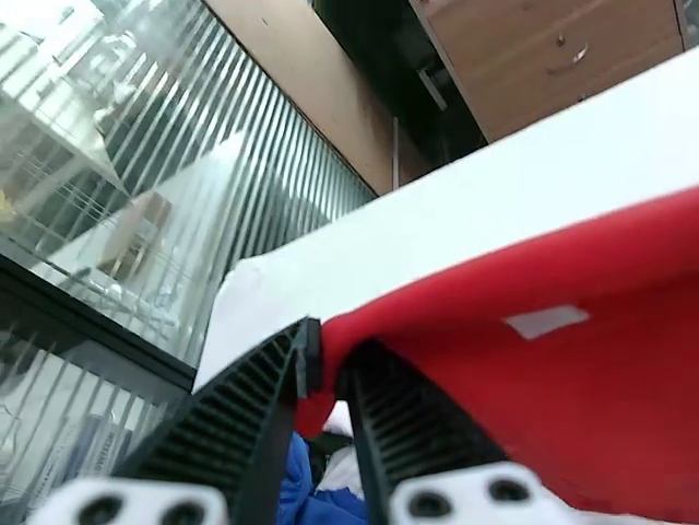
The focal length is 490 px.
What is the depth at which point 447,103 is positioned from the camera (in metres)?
1.96

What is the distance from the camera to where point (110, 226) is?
0.73 metres

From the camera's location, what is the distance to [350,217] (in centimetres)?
68.1

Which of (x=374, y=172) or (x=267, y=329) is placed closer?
(x=267, y=329)

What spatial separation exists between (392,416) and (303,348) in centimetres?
3.2

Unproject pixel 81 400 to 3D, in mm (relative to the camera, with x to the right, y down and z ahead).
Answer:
(-315, 162, 583)

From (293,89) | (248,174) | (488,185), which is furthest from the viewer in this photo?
(293,89)

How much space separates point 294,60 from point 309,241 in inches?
36.03

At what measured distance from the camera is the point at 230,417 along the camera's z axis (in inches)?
3.71

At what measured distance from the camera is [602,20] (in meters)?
1.21

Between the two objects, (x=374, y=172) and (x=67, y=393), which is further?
(x=374, y=172)

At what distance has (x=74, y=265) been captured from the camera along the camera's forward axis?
2.152ft

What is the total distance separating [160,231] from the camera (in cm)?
80.1

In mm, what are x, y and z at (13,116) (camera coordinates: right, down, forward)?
(-449, -196, 660)

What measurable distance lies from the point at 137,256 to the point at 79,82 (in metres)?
0.29

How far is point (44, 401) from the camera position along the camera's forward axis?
55.0 centimetres

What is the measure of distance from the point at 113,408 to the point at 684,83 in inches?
28.56

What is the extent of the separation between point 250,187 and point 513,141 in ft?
2.06

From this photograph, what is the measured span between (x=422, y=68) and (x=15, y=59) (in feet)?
4.79

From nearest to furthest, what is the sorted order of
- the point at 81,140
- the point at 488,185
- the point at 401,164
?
1. the point at 488,185
2. the point at 81,140
3. the point at 401,164

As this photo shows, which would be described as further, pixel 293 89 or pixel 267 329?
pixel 293 89

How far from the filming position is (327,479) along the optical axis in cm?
42.2

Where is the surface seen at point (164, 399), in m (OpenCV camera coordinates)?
(-0.241, 0.178, 0.645)
